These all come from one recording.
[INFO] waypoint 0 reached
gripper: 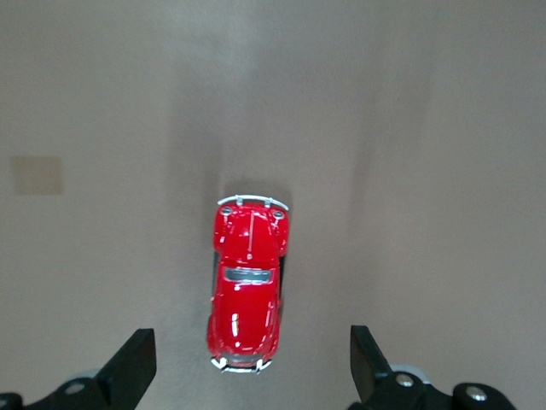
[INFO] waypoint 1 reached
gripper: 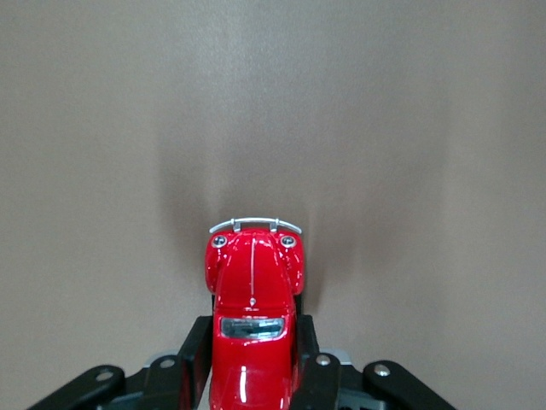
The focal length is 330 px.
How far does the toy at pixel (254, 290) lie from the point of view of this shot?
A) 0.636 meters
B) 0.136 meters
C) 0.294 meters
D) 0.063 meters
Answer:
B) 0.136 meters
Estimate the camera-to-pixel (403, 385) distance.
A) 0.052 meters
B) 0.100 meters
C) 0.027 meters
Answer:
B) 0.100 meters
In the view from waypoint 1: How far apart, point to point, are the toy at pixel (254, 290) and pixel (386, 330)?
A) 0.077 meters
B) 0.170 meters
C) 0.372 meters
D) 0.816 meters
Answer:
A) 0.077 meters
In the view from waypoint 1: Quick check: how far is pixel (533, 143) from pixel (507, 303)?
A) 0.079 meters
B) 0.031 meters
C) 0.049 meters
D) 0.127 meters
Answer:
A) 0.079 meters
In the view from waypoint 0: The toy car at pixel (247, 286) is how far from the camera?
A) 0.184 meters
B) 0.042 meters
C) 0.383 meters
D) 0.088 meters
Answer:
A) 0.184 meters
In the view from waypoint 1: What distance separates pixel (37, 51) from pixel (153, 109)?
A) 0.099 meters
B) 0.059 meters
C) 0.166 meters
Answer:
B) 0.059 meters
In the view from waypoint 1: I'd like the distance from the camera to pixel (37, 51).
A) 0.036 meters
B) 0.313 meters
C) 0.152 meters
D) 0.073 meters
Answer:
C) 0.152 meters
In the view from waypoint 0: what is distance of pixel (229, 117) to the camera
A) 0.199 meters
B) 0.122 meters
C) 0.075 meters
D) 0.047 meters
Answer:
A) 0.199 meters
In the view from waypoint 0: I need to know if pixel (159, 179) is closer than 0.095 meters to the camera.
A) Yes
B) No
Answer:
B) No
